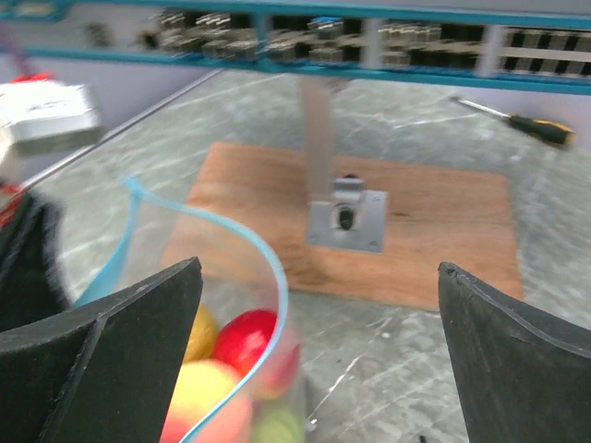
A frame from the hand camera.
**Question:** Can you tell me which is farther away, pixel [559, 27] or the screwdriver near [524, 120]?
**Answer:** the screwdriver near [524, 120]

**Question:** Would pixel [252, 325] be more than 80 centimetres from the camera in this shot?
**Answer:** no

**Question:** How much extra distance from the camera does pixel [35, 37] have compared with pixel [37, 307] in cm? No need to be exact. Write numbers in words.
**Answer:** seven centimetres

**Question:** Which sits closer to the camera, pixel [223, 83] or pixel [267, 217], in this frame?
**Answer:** pixel [267, 217]

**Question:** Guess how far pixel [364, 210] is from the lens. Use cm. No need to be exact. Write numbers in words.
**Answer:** fifty-three centimetres

